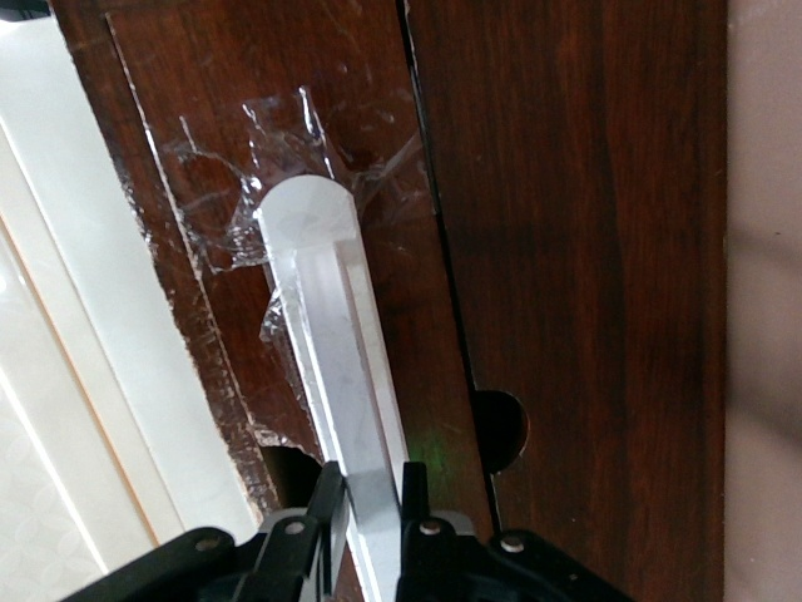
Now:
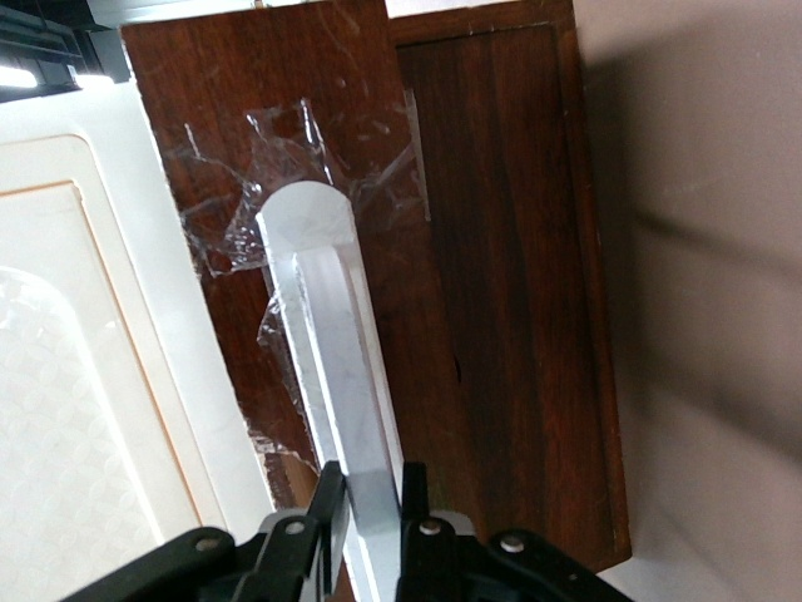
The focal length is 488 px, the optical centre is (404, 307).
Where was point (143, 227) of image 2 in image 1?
[87, 235]
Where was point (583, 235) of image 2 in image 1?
[706, 241]
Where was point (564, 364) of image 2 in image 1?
[664, 411]
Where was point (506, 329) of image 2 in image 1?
[593, 369]
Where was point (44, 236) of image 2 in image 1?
out of view
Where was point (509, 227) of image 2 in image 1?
[607, 232]
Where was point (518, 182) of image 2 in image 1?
[624, 168]
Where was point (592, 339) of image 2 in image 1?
[703, 379]
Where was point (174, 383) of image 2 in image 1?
[144, 443]
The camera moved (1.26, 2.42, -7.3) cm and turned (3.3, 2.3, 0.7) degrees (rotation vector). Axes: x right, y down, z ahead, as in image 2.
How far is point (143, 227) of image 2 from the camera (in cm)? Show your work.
In image 1: (87, 235)
Lens distortion: small
Corrected for the turn = (87, 235) rotated by (-3.3, -2.3, -0.7) degrees = (60, 266)
Shift in x = 60 − 143 = -83 px
Pixels from centre = 60 − 404 = -344 px
Depth = (focal length × move right − pixels from centre × move ahead) / shift = (488 × 1.26 − (-344) × (-7.3)) / (-83) = (614.88 − 2511.2) / (-83) = -1896.32 / (-83) = 22.8 cm
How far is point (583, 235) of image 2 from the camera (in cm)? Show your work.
In image 1: (706, 241)
Lens distortion: small
Corrected for the turn = (706, 241) rotated by (-3.3, -2.3, -0.7) degrees = (677, 267)
Shift in x = 677 − 583 = 94 px
Pixels from centre = 677 − 404 = 273 px
Depth = (focal length × move right − pixels from centre × move ahead) / shift = (488 × 1.26 − 273 × (-7.3)) / 94 = (614.88 − (-1992.9)) / 94 = 2607.78 / 94 = 27.7 cm
